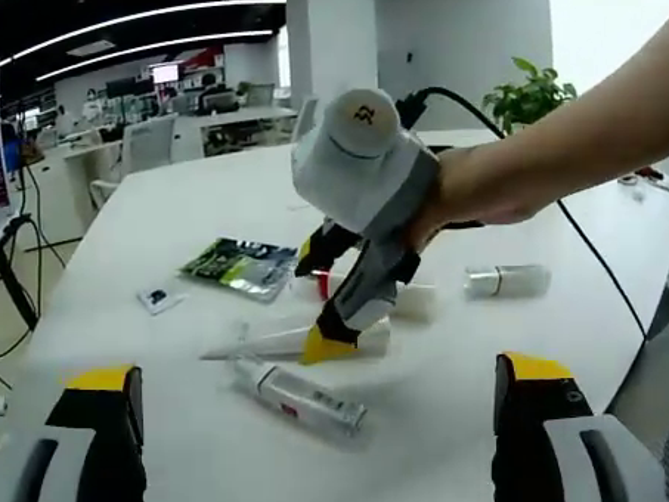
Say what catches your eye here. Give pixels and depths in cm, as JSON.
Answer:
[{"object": "tube", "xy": [281, 340], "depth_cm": 30.7}]

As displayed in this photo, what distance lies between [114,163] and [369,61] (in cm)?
263.2

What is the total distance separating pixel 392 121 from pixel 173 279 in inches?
14.80

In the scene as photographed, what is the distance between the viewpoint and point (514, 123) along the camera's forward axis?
880mm

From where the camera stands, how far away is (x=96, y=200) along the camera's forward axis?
1587 mm

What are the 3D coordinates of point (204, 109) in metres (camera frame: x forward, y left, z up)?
(2.930, 1.402, 1.504)

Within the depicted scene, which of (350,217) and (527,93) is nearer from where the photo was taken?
(350,217)

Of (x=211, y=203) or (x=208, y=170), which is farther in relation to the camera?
(x=208, y=170)

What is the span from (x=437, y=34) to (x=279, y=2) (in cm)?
323.3

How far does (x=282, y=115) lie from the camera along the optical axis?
7.964ft

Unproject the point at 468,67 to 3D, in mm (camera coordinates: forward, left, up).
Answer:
(2478, -1354, 1749)

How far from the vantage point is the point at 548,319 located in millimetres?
304

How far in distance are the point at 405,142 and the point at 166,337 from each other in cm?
31.1

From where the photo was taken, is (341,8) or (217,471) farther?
(341,8)

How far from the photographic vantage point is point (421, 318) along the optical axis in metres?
0.334

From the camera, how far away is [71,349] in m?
0.264

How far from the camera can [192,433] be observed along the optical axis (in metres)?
0.211

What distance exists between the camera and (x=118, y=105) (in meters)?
4.142
